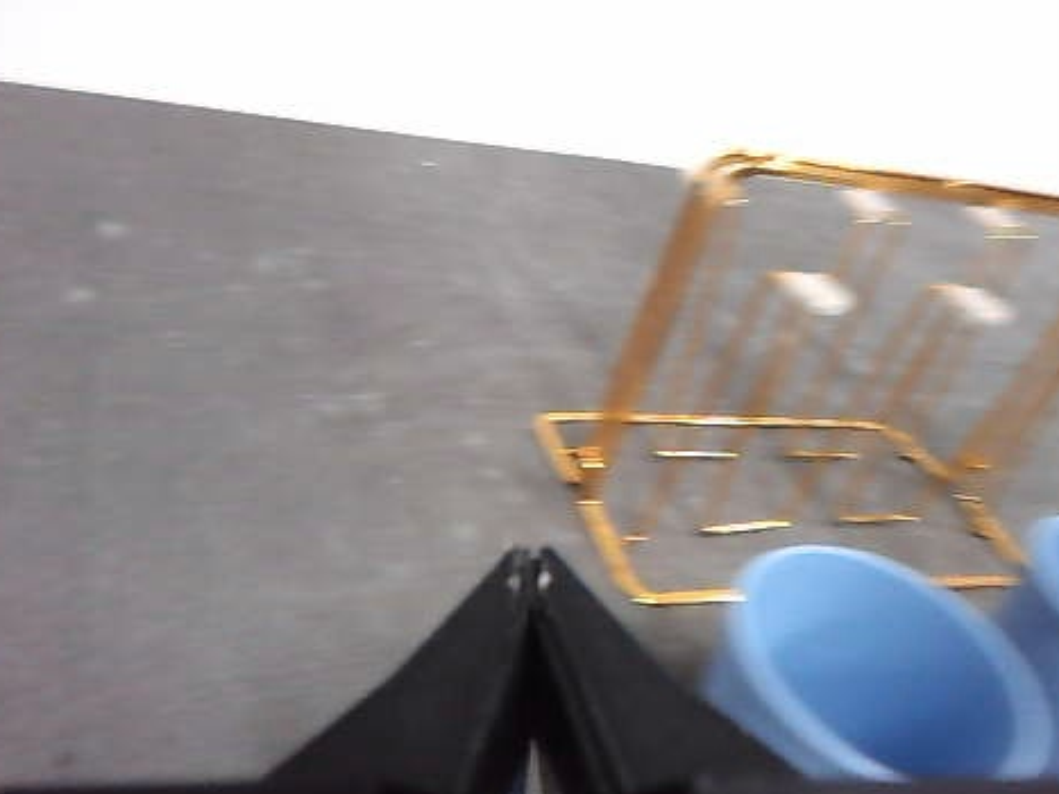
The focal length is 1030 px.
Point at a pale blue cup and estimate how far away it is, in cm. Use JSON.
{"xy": [858, 668], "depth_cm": 32.0}
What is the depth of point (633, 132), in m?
0.87
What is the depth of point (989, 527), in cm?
54.9
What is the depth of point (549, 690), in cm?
10.4
